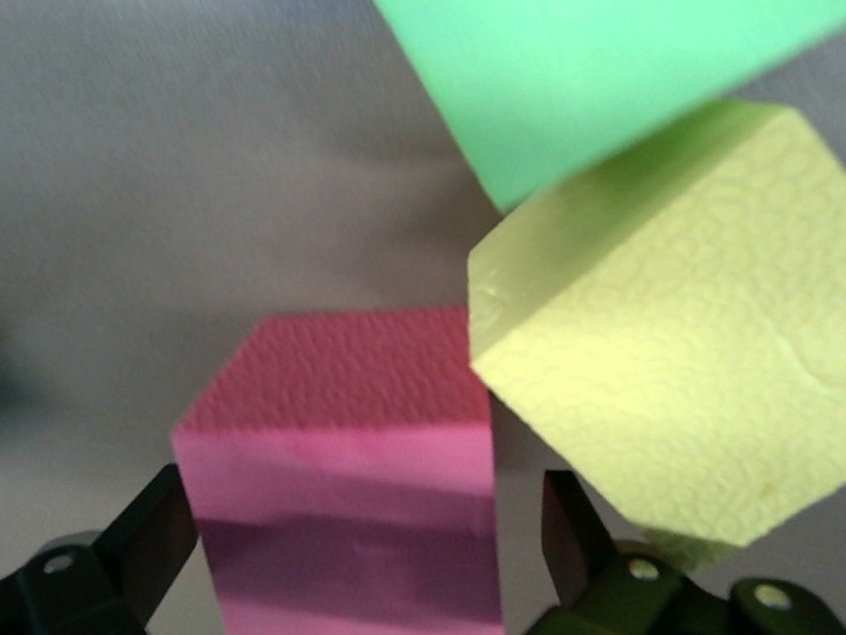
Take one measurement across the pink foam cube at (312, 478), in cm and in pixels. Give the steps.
True size: about 5.9 cm
Opposite edges: (185, 486), (493, 469)
Size in pixels = sqrt((493 - 185)^2 + (486 - 469)^2) = 308 px
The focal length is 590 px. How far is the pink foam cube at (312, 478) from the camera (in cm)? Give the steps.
Depth = focal length * true size / size in pixels = 590 * 5.9 / 308 = 11.3 cm
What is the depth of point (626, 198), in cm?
9.3
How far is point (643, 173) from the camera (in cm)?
9.3
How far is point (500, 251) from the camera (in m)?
0.121
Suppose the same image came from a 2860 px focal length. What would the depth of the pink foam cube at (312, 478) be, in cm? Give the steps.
Depth = focal length * true size / size in pixels = 2860 * 5.9 / 308 = 54.8 cm
